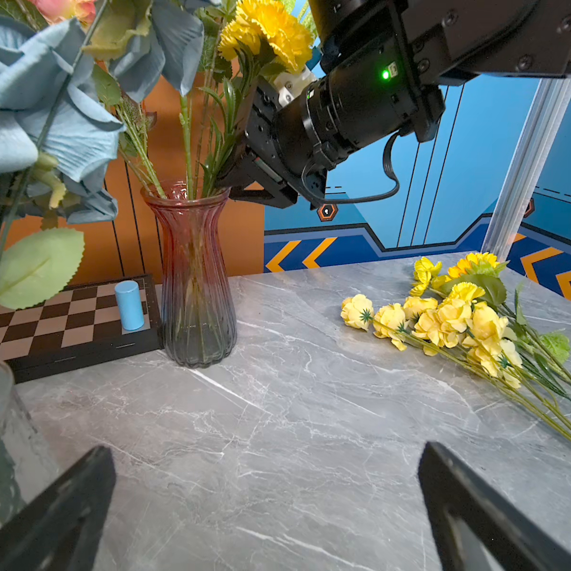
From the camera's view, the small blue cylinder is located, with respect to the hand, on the left.
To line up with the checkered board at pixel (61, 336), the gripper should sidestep left.
